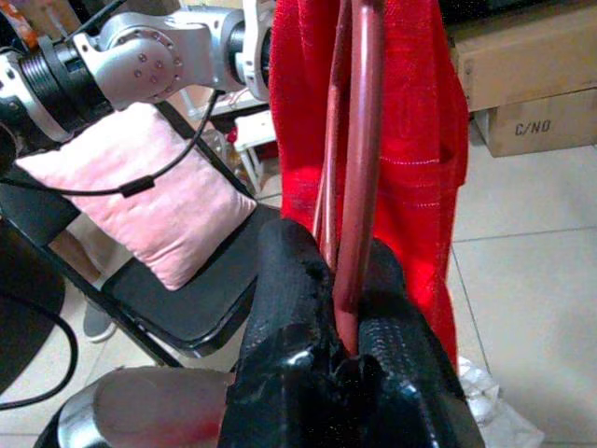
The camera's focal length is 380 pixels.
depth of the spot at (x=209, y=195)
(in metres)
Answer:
0.837
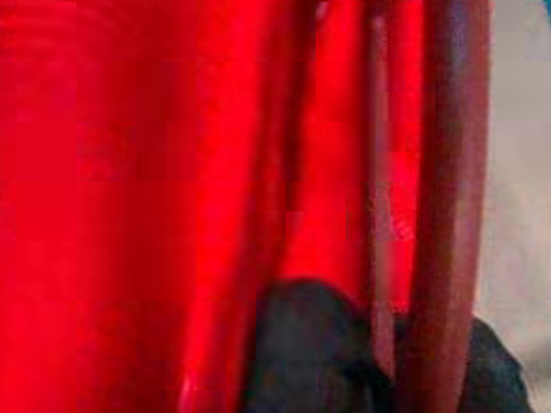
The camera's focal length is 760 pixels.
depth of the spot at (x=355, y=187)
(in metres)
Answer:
0.112
